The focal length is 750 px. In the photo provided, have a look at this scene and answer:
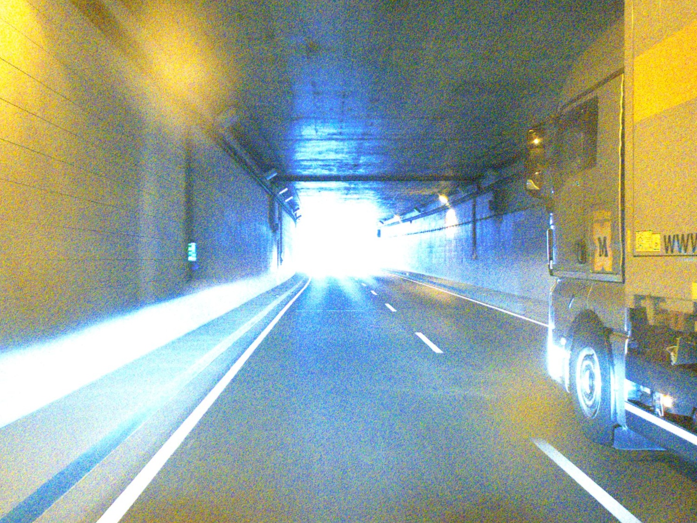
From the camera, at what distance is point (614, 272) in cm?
614

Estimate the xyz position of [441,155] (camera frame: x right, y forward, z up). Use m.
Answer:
(3.08, 24.68, 3.34)

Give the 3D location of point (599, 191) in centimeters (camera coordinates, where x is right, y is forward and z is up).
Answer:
(209, 624, 55)

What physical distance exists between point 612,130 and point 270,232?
84.7 ft

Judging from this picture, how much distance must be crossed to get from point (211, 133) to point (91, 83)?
7.59m

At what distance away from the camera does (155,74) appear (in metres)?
10.9

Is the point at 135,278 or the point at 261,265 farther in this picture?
the point at 261,265

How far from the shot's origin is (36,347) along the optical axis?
6.50 meters

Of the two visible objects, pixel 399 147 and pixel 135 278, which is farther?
pixel 399 147

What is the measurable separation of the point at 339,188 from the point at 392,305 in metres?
14.5

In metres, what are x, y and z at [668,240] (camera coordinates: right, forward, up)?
(2.13, 5.00, 0.13)

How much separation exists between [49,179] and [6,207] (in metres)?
0.98

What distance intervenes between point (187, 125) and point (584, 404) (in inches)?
358

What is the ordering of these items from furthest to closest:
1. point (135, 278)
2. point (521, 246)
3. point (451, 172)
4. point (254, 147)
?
1. point (451, 172)
2. point (521, 246)
3. point (254, 147)
4. point (135, 278)

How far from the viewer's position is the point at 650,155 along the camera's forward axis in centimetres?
523

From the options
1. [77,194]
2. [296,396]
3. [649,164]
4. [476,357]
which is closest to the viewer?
[649,164]

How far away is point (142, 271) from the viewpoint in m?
10.1

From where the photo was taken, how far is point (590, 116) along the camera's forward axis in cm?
655

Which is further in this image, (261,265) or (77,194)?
(261,265)

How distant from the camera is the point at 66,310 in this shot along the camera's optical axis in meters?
7.15

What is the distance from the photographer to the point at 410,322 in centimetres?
1766

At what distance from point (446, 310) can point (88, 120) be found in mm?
14541

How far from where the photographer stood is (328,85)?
14.3 metres
